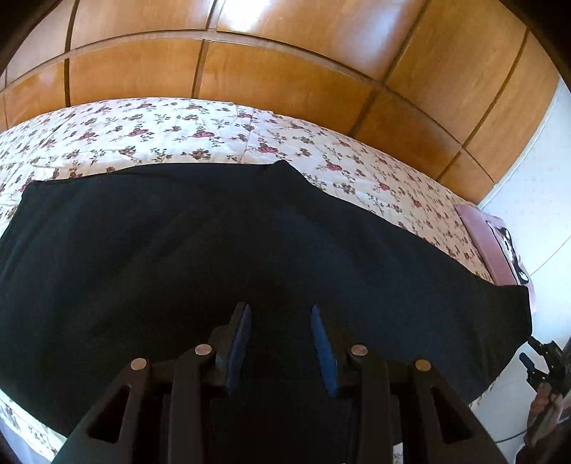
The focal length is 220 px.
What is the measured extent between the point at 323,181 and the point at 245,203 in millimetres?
139

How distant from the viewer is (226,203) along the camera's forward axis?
0.553 feet

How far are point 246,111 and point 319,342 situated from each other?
1.306 ft

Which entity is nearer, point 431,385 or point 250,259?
point 431,385

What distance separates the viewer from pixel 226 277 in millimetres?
136

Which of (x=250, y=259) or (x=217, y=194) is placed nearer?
(x=250, y=259)

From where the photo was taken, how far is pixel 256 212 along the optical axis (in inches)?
6.78

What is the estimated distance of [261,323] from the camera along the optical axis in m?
0.128

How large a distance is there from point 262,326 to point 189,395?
0.078 m

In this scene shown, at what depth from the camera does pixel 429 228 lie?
32.6 centimetres

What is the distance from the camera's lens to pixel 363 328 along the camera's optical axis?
0.144m

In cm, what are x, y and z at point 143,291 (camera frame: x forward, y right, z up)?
(11.1, -8.2, -2.6)

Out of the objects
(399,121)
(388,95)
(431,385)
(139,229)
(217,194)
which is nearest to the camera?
(431,385)

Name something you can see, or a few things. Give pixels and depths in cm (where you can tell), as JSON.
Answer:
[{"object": "floral bedspread", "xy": [178, 132], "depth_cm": 24.9}, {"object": "wooden wardrobe", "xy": [286, 71], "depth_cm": 34.7}, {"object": "white wall", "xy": [535, 178]}, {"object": "pink pillow", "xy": [496, 243]}]

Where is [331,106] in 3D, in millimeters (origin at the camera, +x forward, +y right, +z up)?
(417, 117, 323)

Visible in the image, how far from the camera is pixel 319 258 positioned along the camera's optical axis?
16.4 centimetres

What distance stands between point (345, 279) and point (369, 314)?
0.033 meters

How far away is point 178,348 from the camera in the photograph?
10.4cm
